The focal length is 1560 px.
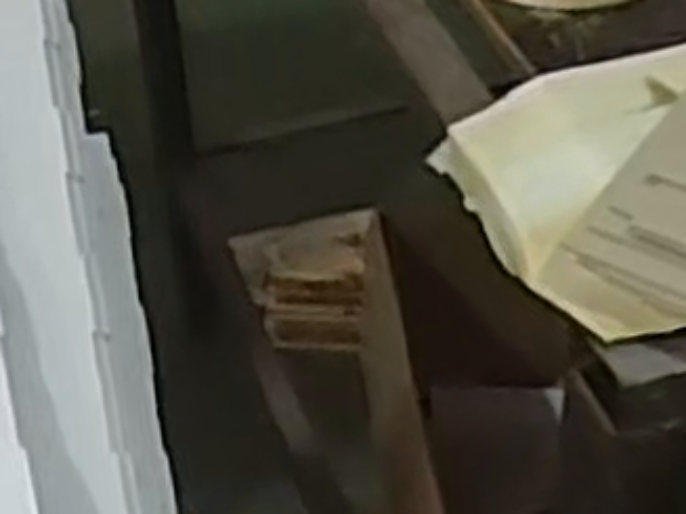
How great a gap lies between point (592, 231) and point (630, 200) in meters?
0.02

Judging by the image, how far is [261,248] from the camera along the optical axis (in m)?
2.09

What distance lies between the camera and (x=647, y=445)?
2.151 feet

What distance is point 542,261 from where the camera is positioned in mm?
675

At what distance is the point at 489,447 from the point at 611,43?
1.14 metres

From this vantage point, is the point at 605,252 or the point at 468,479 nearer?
the point at 605,252

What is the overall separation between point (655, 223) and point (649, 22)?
174 mm

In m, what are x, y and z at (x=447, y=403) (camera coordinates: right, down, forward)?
(0.126, 0.177, 1.867)

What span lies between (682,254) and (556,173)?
9.3 cm

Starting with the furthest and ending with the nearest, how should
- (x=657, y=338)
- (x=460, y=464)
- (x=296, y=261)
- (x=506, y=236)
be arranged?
1. (x=296, y=261)
2. (x=460, y=464)
3. (x=506, y=236)
4. (x=657, y=338)

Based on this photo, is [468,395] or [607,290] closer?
[607,290]

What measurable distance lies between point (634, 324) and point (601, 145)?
0.11 m

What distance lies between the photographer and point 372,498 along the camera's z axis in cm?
161.1

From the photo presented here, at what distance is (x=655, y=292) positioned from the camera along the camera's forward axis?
628 mm

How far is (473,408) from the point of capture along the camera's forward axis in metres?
1.86

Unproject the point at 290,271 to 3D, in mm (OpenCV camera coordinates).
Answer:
(-69, 20, 2084)

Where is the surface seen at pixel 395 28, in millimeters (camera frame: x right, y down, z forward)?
(28, -119, 814)

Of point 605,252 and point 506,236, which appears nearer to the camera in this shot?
point 605,252

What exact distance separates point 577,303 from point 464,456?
122.7cm

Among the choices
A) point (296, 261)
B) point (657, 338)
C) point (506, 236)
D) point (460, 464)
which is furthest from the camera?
point (296, 261)

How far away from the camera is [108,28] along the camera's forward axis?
205.2 centimetres

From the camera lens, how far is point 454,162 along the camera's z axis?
748 millimetres

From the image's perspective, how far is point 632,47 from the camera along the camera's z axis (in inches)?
29.89
